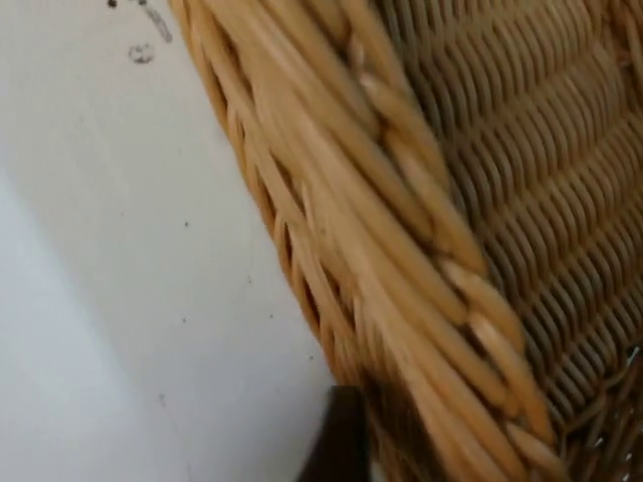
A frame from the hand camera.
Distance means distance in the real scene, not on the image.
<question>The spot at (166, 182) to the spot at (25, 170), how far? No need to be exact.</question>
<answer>Just about 3 centimeters.</answer>
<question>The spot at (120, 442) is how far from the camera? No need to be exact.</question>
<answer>12 centimeters, roughly.</answer>
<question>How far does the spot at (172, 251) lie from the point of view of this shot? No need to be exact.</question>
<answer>13 centimeters or so.</answer>
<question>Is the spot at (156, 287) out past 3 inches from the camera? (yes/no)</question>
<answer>yes</answer>
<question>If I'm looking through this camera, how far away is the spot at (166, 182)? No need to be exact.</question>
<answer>I'd say 13 centimeters.</answer>
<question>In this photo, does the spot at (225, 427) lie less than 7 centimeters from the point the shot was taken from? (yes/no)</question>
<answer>no</answer>
